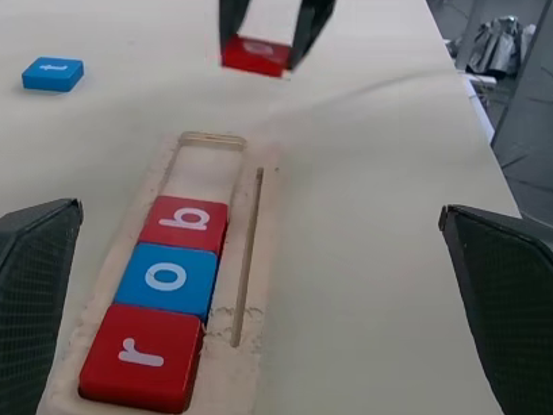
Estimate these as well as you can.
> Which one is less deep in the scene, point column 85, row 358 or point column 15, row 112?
Point column 85, row 358, I think.
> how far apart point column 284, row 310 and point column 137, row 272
It comes to 5.2 cm.
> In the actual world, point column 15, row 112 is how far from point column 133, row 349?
18.9 cm
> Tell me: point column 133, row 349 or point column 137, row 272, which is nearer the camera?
It's point column 133, row 349.
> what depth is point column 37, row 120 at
The depth is 27.6 cm.
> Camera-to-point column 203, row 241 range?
Looks like 19.5 cm.
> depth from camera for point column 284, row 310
Depth: 18.6 cm.
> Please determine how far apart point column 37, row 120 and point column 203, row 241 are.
Roughly 14.3 cm in a straight line.
